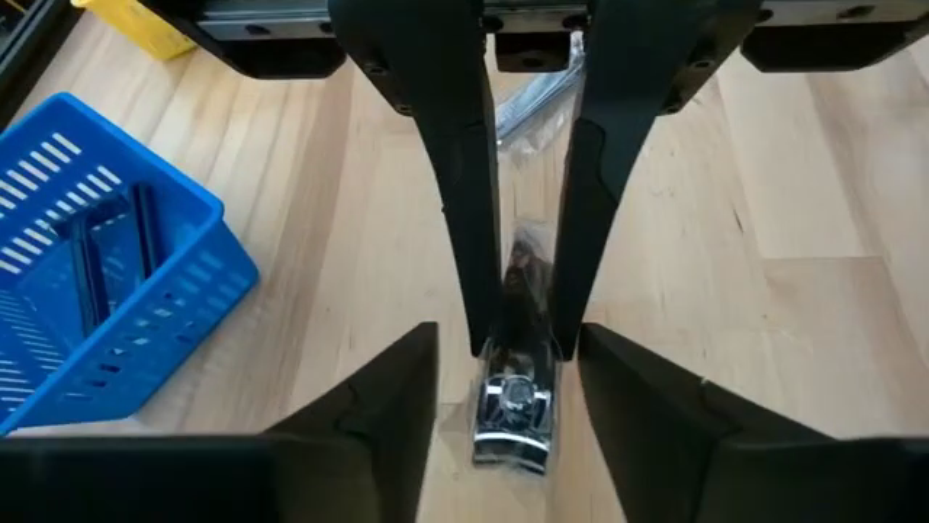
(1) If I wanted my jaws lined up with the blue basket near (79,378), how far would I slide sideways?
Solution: The horizontal offset in the image from the tool tip to the blue basket is 0.156 m left.
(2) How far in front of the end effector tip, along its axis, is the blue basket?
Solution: The approach depth from the fingertips to the blue basket is about 0.052 m.
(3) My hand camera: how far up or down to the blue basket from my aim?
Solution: On the wrist cam picture, the blue basket is away from where the fingers aim, vertically, by 0.043 m down.
